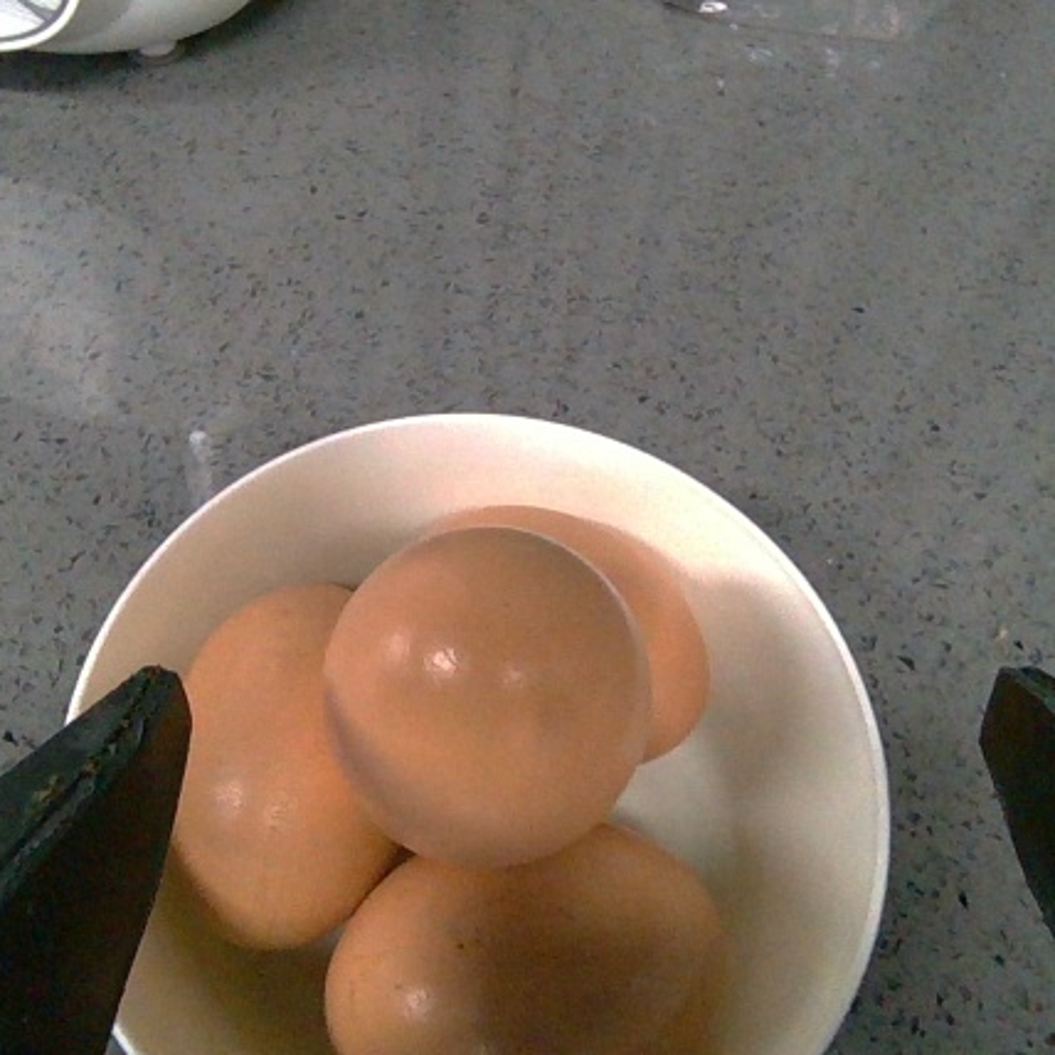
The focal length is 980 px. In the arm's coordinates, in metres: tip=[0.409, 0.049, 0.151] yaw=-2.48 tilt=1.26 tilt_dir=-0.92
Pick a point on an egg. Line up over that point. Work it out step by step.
Egg: at (486, 693)
Spot straight below the gripper: (551, 755)
Error right in the picture ≈ -0.008 m
Error up in the picture ≈ 0.005 m
Picture right, in the arm's axes = (cos(yaw), sin(yaw)) = (cos(-2.48), sin(-2.48)) = (-0.789, -0.614)
Picture up, in the arm's axes = (-sin(yaw), cos(yaw)) = (0.614, -0.789)
Move = error right * picture right + error up * picture up = -0.008 * (-0.789, -0.614) + 0.005 * (0.614, -0.789) = (0.009, 0.001) m
Goal = tip + move = (0.409, 0.049) + (0.009, 0.001) = (0.418, 0.050) m
Length of the move = sqrt(0.009^2 + 0.001^2) = 0.009 m
Lined up to begin with (within 0.02 m)? 0.009 < 0.02, so yes
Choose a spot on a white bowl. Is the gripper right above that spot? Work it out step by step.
White bowl: at (802, 684)
Spot straight below the gripper: (551, 755)
Error right in the picture ≈ 0.044 m
Error up in the picture ≈ 0.029 m
Picture right, in the arm's axes = (cos(yaw), sin(yaw)) = (cos(-2.48), sin(-2.48)) = (-0.789, -0.614)
Picture up, in the arm's axes = (-sin(yaw), cos(yaw)) = (0.614, -0.789)
Move = error right * picture right + error up * picture up = 0.044 * (-0.789, -0.614) + 0.029 * (0.614, -0.789) = (-0.017, -0.050) m
Goal = tip + move = (0.409, 0.049) + (-0.017, -0.050) = (0.392, -0.001) m
Length of the move = sqrt((-0.017)^2 + (-0.050)^2) = 0.053 m
Lined up (within 0.02 m)? 0.053 >= 0.02, so no
